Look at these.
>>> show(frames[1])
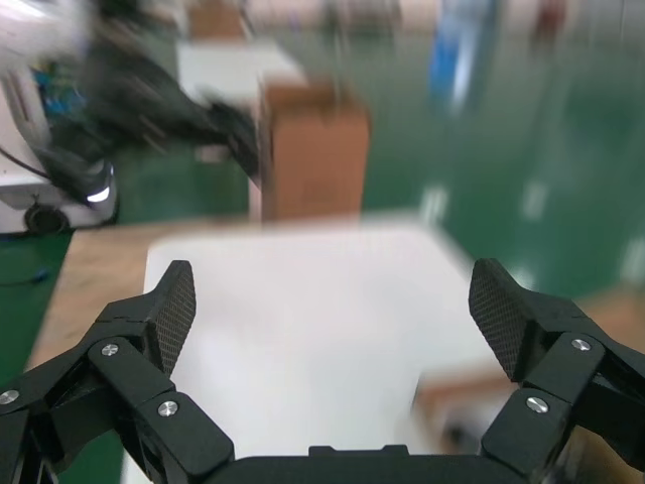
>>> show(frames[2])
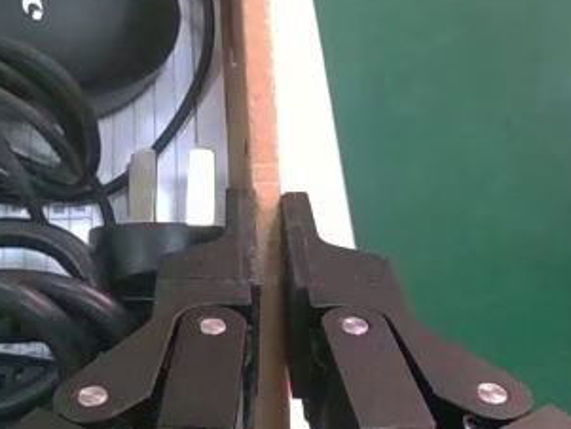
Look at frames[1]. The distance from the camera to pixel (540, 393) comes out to 8 cm.
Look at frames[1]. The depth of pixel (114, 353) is 10 cm.
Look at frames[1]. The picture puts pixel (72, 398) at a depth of 9 cm.
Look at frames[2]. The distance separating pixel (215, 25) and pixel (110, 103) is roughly 4 cm.
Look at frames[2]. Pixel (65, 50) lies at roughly 20 cm from the camera.
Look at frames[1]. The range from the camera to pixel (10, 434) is 8 cm.
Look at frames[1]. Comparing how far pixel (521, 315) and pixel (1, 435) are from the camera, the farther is pixel (521, 315).
